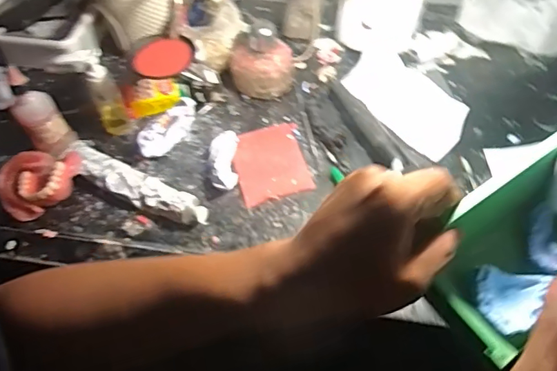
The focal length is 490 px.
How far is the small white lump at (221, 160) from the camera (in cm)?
55.1
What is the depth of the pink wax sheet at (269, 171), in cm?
56.6
